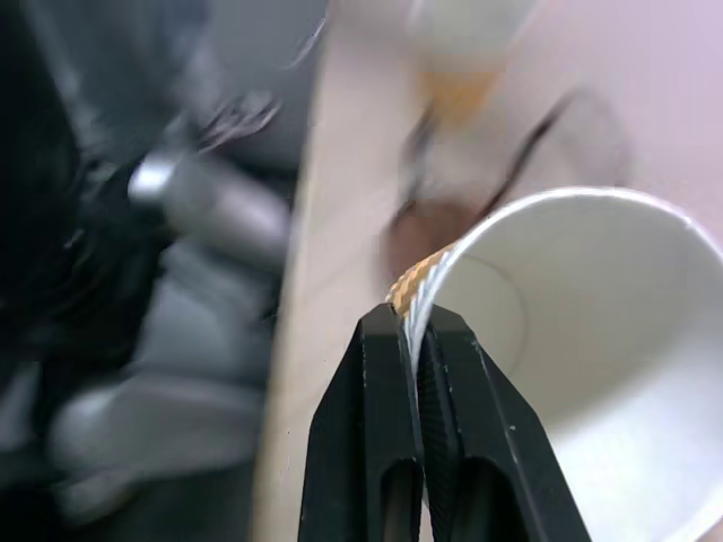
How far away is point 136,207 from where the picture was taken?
0.441 metres

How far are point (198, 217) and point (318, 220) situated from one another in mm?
207

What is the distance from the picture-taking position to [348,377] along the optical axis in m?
0.070

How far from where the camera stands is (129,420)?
38.9 cm

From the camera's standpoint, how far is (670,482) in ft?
0.322

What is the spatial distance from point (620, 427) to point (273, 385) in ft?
0.691

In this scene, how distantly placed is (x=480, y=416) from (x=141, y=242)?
1.409 ft

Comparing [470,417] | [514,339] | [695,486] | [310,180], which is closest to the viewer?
[470,417]

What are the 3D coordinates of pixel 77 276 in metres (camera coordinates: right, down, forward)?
(-0.227, 0.003, 0.361)

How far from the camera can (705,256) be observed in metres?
0.086

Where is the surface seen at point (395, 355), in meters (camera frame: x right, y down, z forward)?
(0.006, 0.013, 0.070)

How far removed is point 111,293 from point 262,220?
20.9 centimetres

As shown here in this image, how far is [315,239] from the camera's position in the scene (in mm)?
318

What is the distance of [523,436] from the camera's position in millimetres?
61

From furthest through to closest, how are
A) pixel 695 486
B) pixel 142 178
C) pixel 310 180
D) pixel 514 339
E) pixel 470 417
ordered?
pixel 142 178 → pixel 310 180 → pixel 514 339 → pixel 695 486 → pixel 470 417

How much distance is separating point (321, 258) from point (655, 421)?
0.763ft

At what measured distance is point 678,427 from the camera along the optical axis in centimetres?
10.3

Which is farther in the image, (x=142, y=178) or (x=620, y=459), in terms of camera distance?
(x=142, y=178)

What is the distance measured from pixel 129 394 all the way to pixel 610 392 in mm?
399

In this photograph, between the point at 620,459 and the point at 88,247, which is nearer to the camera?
the point at 620,459

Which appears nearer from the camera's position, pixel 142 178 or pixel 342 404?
pixel 342 404

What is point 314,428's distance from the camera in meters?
0.063

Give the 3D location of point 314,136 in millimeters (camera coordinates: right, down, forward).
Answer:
(-32, -107, 349)
